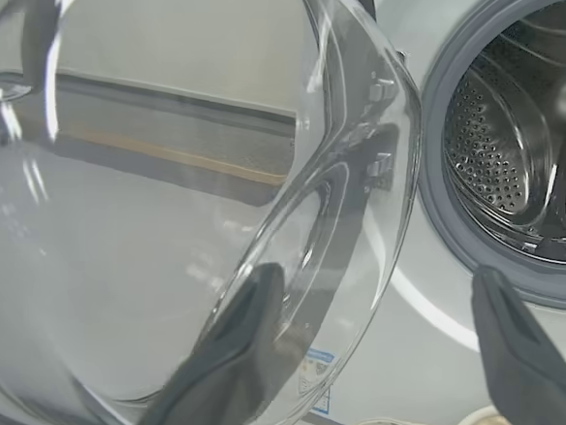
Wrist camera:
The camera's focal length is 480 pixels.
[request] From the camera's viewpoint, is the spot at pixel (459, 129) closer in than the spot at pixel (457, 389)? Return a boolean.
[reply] True
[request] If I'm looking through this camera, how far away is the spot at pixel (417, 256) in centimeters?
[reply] Close to 54.7 cm.
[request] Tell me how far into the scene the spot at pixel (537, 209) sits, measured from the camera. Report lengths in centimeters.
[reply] Around 47.5 cm.
